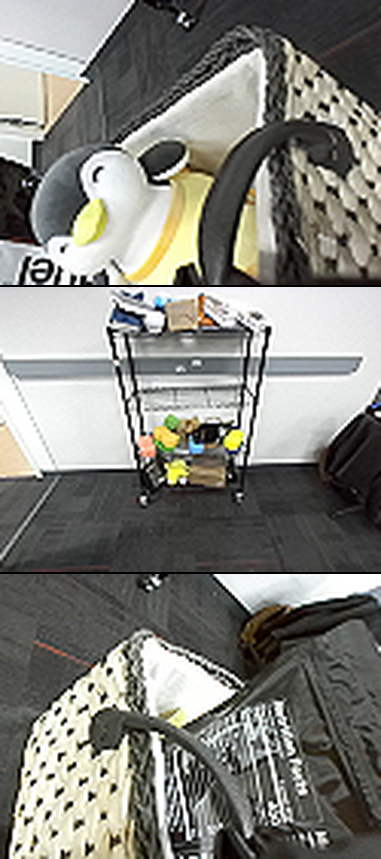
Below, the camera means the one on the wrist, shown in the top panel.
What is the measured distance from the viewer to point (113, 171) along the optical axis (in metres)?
0.225

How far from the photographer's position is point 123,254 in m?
0.234

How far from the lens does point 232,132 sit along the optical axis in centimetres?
30.0

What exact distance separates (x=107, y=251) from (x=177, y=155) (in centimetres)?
10.8

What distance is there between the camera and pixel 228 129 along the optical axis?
0.295 meters

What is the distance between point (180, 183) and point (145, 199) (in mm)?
39

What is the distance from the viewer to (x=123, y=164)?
0.230 meters

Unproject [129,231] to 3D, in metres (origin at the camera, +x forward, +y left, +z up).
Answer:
(0.230, 0.051, -0.076)

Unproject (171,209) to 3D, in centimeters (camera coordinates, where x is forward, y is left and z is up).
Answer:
(24.2, 1.7, -5.8)

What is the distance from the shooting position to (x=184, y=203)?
248 mm

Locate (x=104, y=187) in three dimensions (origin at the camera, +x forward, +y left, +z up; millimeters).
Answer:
(220, 70, -37)

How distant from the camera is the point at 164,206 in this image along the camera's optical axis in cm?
24.3

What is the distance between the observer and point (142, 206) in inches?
9.27

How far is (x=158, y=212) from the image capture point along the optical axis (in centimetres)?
24.0
